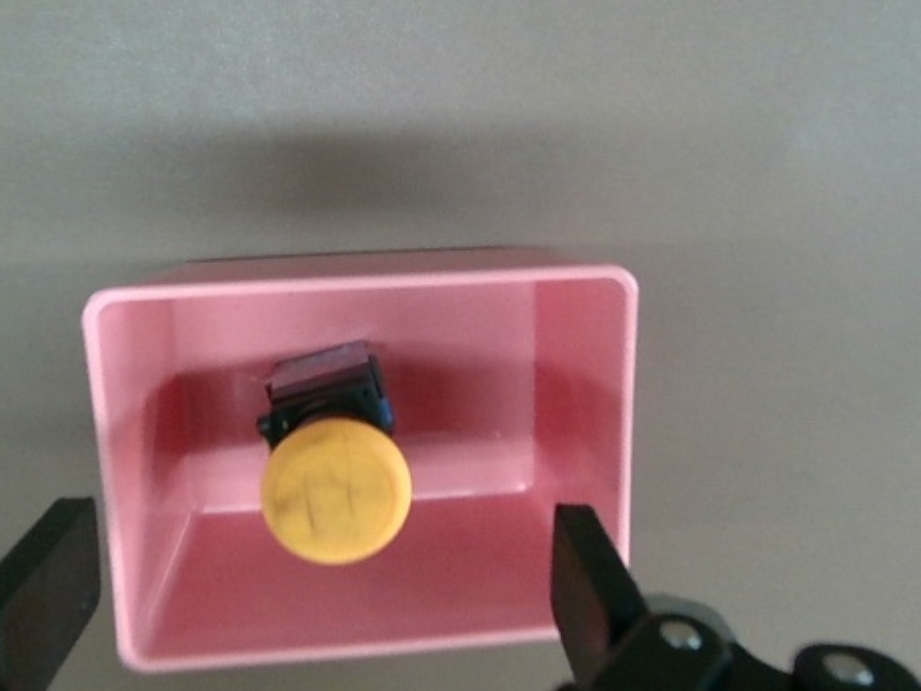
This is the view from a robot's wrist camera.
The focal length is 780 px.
**Question:** On which side of the gripper's jaws does the pink tray near (x=505, y=347) appear in the photo, left or right?
**Answer:** right

**Question:** I'm trying to figure out the layout here. Is the pink tray near (x=505, y=347) on the left or the right of the yellow button in the photo?
**Answer:** right

**Question:** Within the camera frame, is the yellow button situated up or down from the pink tray near (x=505, y=347)?
**Answer:** down

